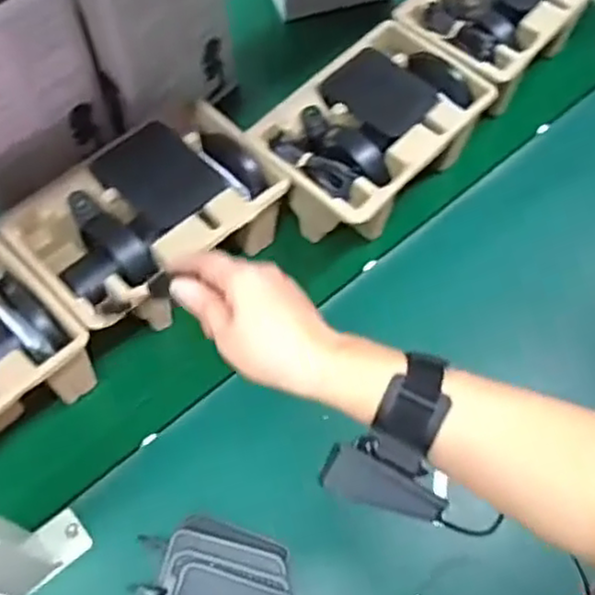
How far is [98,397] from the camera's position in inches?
27.74

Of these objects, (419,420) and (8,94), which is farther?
(8,94)

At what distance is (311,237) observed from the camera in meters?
0.739

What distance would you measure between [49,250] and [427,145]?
0.366m

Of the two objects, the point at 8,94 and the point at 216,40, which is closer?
the point at 8,94

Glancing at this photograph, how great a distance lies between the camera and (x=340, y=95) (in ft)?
2.380

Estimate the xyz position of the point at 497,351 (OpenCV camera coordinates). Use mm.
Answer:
(302, 82, 1059)

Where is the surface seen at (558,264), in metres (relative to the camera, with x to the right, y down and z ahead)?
(0.369, -0.047, 0.993)

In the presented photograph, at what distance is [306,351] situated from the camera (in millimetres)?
418

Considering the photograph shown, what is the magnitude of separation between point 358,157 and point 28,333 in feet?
1.108

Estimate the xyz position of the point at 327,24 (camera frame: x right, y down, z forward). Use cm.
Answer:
(4.4, -38.9, 101.8)

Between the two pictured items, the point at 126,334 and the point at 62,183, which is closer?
the point at 62,183

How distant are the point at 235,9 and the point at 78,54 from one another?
15.03 inches

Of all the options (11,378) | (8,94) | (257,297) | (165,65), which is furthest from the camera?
(165,65)

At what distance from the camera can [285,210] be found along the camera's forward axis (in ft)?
2.374

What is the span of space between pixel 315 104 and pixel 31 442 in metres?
0.421

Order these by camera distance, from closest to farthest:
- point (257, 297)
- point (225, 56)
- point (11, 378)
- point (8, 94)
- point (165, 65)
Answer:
1. point (257, 297)
2. point (11, 378)
3. point (8, 94)
4. point (165, 65)
5. point (225, 56)

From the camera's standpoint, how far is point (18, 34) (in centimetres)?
60.4

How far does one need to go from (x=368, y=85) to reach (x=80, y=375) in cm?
40.2

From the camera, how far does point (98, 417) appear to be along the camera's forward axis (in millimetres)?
708

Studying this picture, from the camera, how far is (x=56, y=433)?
682 mm

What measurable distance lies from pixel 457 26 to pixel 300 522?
0.536 m

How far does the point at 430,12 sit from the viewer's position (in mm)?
760
